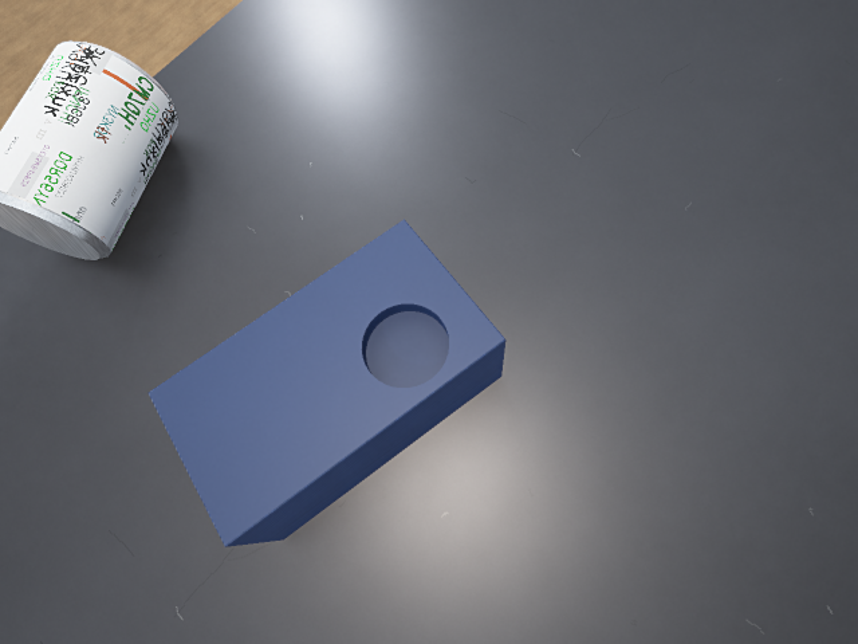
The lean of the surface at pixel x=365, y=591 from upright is 90 deg.
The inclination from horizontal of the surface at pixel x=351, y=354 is 0 deg.
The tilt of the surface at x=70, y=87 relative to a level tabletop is 18 deg.
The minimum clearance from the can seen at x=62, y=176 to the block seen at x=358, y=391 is 0.12 meters.
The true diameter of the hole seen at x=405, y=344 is 0.04 meters.
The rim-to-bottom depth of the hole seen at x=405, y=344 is 0.01 meters.
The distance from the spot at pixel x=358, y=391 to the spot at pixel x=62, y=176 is 0.21 meters.
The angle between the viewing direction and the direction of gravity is 21 deg.
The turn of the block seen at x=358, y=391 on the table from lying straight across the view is 36 deg.
